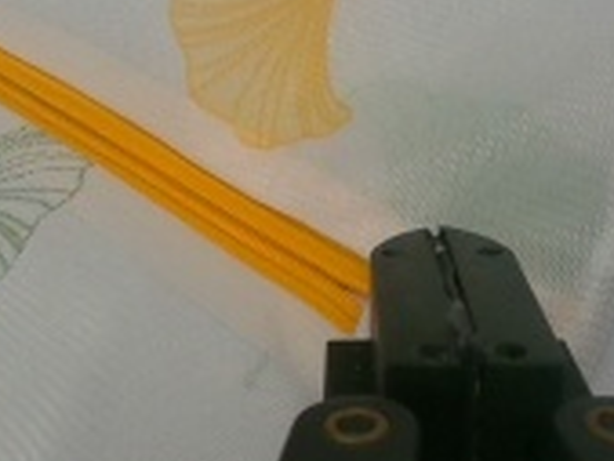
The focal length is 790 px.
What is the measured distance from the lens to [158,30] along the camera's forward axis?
6.31 inches

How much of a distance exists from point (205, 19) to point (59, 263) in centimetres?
5.4

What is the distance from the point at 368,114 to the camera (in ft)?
0.41

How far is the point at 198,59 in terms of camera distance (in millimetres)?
154

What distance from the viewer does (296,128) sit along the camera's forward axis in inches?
5.49

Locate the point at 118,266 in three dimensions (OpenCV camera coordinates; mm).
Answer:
(-32, 6, 140)

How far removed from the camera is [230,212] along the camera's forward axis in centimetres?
12.1

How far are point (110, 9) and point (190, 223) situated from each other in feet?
0.21

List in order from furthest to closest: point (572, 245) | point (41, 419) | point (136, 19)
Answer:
point (136, 19) → point (41, 419) → point (572, 245)

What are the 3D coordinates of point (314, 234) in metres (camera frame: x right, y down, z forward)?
(0.001, 0.001, 0.109)

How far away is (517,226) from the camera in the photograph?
0.320 feet

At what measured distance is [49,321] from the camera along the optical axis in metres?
0.14

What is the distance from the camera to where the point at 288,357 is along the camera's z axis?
102 millimetres

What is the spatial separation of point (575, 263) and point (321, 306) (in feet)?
0.11

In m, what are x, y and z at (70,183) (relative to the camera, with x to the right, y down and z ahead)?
(-0.045, -0.009, 0.155)

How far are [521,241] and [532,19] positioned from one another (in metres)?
0.05

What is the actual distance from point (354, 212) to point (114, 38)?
0.267 feet

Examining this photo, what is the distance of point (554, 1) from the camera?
5.03 inches

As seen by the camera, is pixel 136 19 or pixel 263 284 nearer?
pixel 263 284

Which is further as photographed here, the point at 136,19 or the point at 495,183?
the point at 136,19

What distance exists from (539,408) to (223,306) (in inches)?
2.06

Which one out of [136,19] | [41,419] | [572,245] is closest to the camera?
[572,245]
